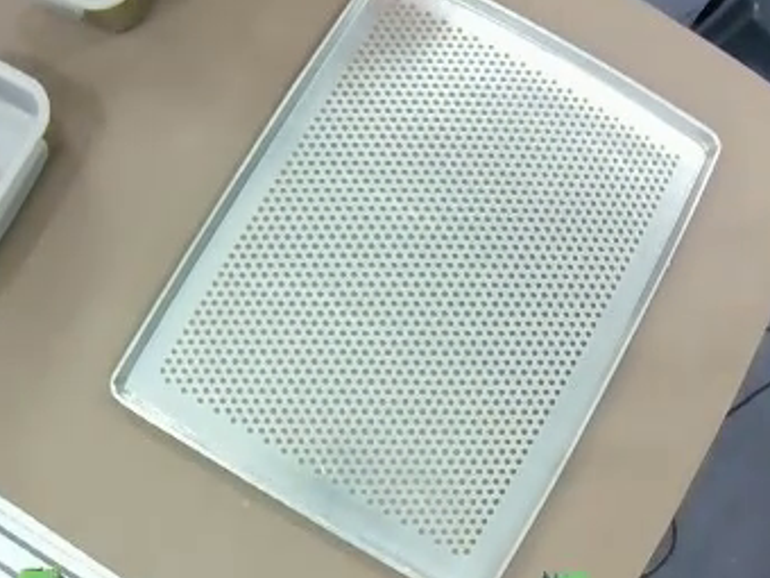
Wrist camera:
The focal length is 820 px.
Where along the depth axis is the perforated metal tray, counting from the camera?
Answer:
~578 millimeters
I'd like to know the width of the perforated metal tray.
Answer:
~308 millimeters
